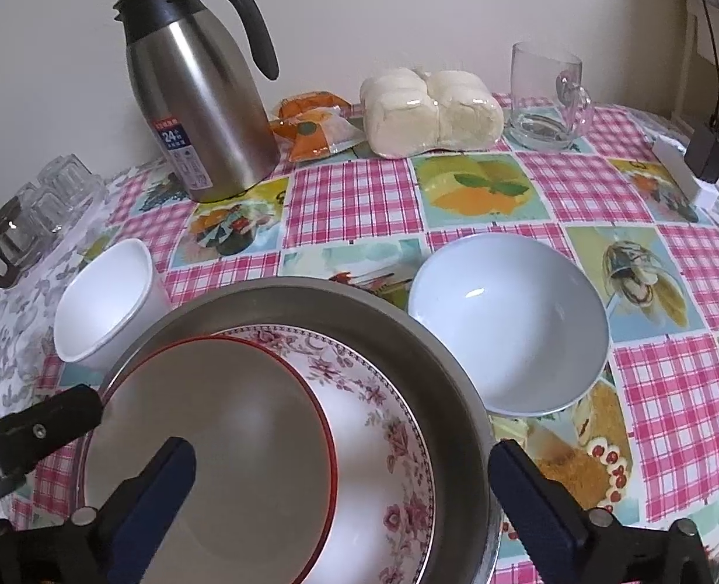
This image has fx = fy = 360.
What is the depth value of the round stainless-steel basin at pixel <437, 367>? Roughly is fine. About 16 centimeters.
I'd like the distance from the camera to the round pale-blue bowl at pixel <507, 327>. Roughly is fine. Looks like 21 centimeters.
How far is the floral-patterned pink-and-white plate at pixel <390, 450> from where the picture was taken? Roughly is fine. Maybe 15 centimeters.
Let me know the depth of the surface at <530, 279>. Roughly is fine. Somewhere near 21 centimeters.
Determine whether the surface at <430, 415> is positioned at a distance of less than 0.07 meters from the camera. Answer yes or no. No
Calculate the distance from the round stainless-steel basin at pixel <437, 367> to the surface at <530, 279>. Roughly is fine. Roughly 10 centimeters.
